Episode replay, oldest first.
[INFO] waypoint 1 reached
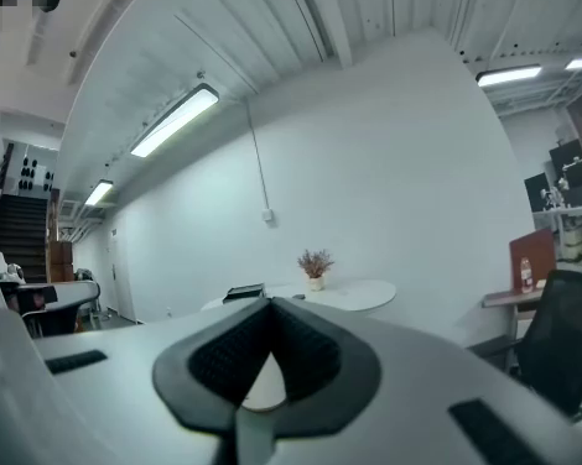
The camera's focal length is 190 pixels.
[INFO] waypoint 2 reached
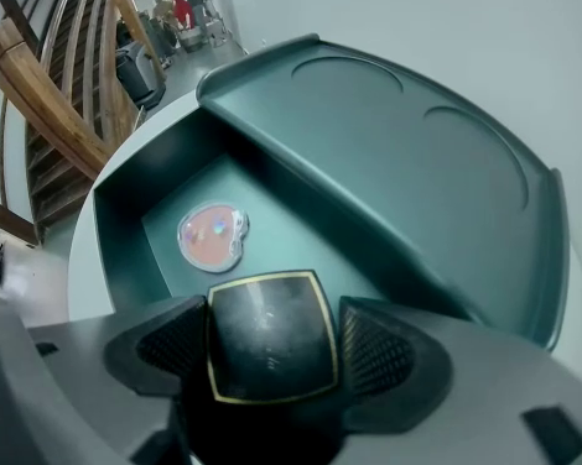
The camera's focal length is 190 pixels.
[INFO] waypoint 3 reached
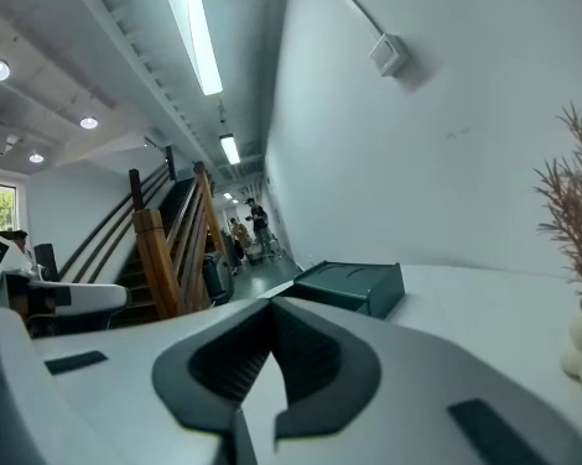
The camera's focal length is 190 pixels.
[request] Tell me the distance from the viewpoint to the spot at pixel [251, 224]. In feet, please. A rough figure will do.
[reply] 15
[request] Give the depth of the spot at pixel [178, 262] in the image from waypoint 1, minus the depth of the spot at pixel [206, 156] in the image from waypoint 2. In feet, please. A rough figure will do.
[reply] 6
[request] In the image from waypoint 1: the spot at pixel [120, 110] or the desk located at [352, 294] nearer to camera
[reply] desk located at [352, 294]
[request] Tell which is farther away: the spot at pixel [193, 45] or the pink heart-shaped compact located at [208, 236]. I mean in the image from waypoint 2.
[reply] spot at pixel [193, 45]
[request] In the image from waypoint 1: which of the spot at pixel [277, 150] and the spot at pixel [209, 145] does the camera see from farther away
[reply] spot at pixel [209, 145]
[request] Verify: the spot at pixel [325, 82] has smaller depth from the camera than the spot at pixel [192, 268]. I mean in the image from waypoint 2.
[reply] yep
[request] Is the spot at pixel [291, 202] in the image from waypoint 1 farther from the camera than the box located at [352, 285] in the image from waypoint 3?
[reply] yep
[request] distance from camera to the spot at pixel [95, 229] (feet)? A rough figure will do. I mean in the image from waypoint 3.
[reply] 6
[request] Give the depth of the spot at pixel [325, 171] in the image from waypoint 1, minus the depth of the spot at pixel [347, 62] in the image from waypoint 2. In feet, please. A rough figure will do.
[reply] 4
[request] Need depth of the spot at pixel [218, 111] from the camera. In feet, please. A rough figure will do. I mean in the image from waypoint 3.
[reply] 7
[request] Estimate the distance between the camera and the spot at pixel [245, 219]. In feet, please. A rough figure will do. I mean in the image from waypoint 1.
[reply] 5
